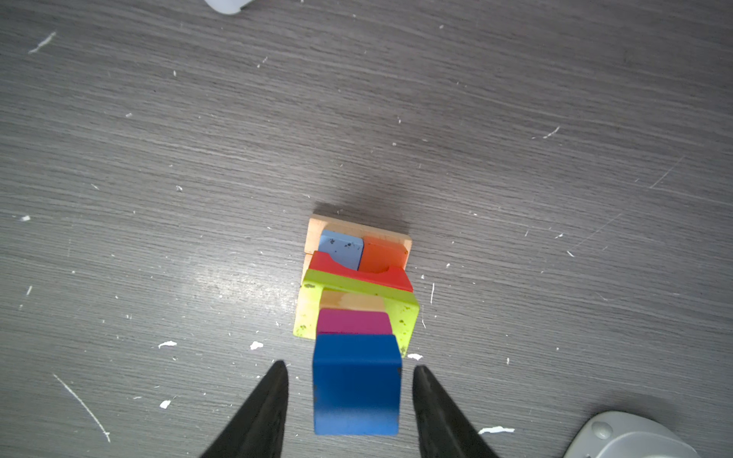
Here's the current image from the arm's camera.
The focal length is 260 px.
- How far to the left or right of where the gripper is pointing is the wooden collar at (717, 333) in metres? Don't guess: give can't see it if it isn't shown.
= can't see it
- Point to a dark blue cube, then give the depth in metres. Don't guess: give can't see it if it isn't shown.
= (356, 383), 0.086 metres
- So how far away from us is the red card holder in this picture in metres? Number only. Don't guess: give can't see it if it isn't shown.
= can't see it
